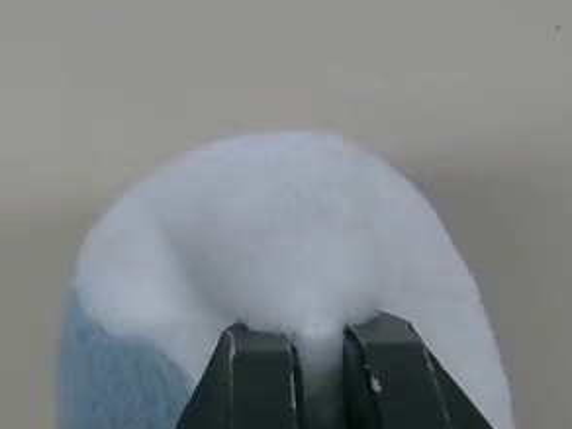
nearer the camera? the surface at <369, 424> or the small grey-white plush ball at <265, 255> surface at <369, 424>
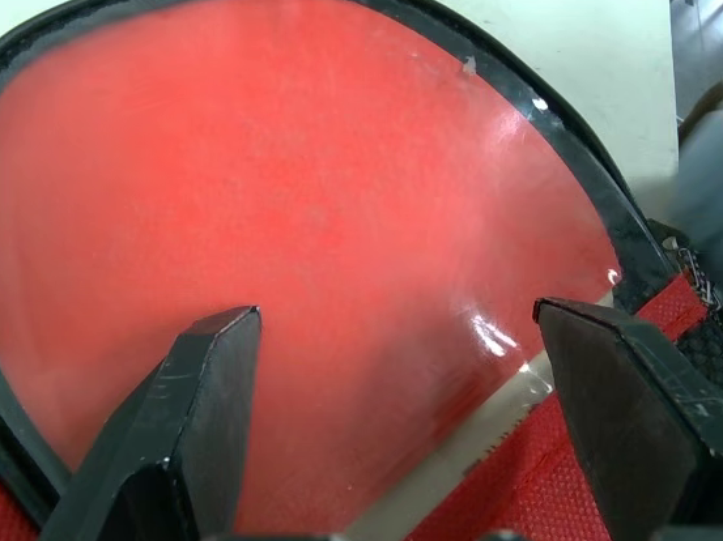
nearer the camera? the table tennis paddle at <277, 233> or the surface at <394, 73> table tennis paddle at <277, 233>
